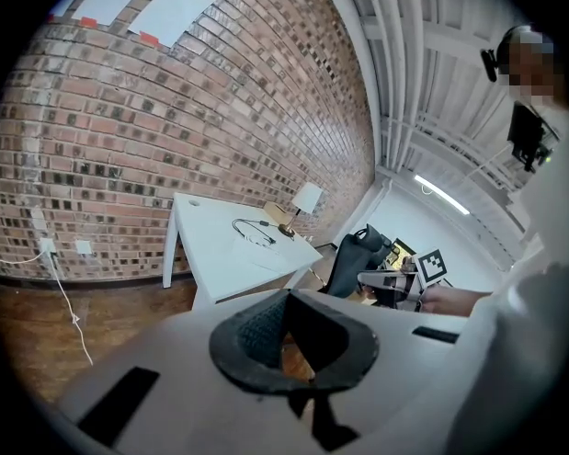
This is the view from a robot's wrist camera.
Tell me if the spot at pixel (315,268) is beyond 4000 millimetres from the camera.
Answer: no
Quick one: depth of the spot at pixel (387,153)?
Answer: about 209.9 centimetres
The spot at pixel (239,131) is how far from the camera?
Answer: about 63.8 centimetres
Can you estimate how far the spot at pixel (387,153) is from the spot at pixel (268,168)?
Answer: about 260.4 centimetres
